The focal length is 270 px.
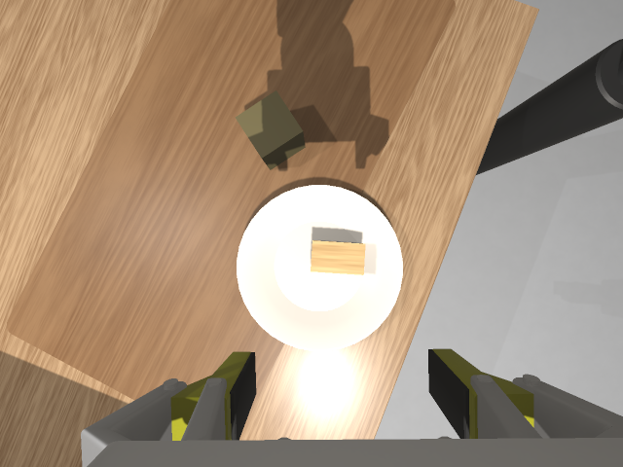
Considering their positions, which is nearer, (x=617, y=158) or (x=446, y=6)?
(x=446, y=6)

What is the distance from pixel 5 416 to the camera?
365 millimetres

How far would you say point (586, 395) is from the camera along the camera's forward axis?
3.573ft

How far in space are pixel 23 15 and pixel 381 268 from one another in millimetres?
584

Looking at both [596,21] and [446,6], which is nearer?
[446,6]

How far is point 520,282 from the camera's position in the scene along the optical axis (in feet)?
3.612

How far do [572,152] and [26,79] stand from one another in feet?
5.285

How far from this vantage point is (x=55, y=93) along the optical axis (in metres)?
0.369

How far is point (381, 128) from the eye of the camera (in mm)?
356

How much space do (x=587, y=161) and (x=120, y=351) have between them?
63.24 inches

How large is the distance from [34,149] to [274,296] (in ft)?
1.241

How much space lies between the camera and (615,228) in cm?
109.4

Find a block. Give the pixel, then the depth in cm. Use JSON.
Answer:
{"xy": [338, 257], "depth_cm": 32.4}

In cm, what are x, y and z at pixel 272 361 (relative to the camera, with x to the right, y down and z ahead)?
(-5.1, 16.6, 35.6)

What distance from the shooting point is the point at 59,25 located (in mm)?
370

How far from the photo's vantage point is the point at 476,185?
1.110 m

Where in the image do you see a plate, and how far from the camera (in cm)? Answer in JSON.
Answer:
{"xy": [311, 296], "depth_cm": 35.1}

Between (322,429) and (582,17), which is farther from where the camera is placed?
(582,17)

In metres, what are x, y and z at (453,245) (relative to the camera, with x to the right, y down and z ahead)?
(0.571, 0.049, 1.109)
